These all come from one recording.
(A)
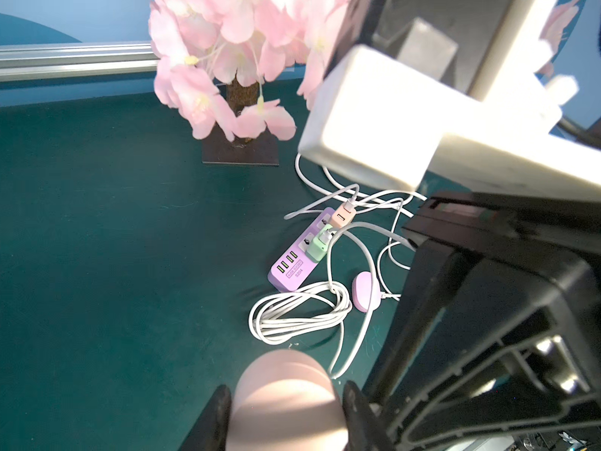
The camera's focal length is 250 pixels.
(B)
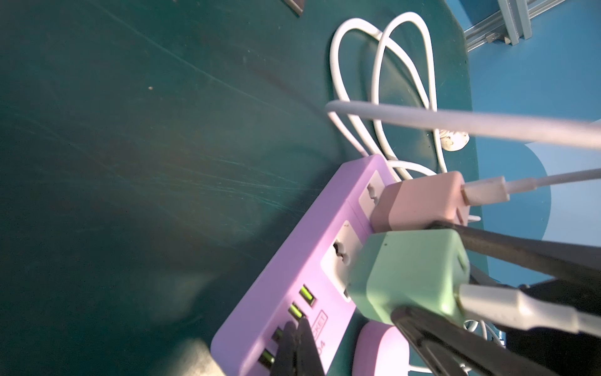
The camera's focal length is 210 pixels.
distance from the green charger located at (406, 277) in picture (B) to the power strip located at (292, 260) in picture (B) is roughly 6 centimeters
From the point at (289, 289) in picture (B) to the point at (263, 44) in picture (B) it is 13 centimeters.
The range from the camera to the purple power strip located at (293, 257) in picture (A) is 38 centimeters.
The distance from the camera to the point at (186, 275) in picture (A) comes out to 36 centimeters.
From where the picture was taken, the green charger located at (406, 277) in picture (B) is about 10 centimeters away.
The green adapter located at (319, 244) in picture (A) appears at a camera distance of 36 centimeters.
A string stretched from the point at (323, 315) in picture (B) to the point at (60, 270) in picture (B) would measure 11 centimeters.
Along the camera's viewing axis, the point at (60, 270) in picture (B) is 7 centimeters out.
